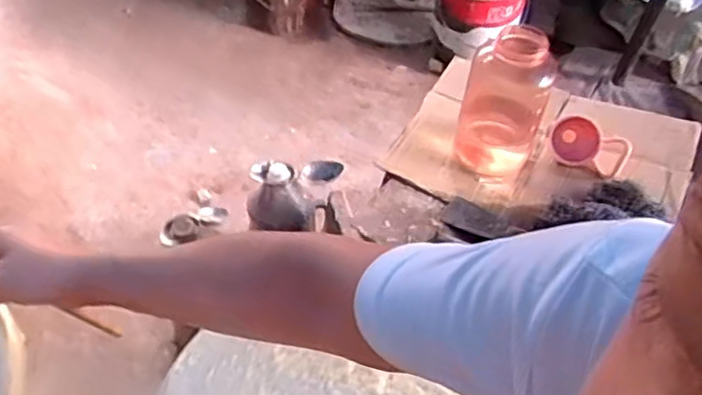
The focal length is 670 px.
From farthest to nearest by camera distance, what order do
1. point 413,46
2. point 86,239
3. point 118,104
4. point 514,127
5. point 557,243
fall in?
point 413,46
point 118,104
point 86,239
point 514,127
point 557,243

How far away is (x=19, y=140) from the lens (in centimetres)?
199.1

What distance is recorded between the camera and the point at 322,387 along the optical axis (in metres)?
0.594

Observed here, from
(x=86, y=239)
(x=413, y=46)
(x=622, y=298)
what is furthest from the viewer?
(x=413, y=46)

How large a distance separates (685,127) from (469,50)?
1219 millimetres

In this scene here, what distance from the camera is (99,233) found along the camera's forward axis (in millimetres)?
1822

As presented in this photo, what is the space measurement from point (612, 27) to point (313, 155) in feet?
4.036

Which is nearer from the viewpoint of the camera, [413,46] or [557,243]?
[557,243]

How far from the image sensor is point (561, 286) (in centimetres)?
29.1

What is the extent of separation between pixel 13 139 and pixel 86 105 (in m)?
0.234

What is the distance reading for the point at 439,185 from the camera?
916 mm

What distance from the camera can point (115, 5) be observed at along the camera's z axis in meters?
2.565

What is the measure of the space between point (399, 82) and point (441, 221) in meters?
1.449

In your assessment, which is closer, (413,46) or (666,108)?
(666,108)

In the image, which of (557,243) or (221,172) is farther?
(221,172)

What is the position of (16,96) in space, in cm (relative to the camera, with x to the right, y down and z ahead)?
(-109.0, -33.0, 217.2)

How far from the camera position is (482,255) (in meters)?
0.349

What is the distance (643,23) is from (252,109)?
1.225 m

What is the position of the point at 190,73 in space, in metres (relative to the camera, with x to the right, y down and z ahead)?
(-0.524, -0.405, 2.174)

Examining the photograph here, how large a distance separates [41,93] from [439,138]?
5.293 feet

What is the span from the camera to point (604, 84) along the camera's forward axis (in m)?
2.164

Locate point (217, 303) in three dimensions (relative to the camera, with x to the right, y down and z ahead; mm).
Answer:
(-96, 76, 476)

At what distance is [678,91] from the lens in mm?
2183
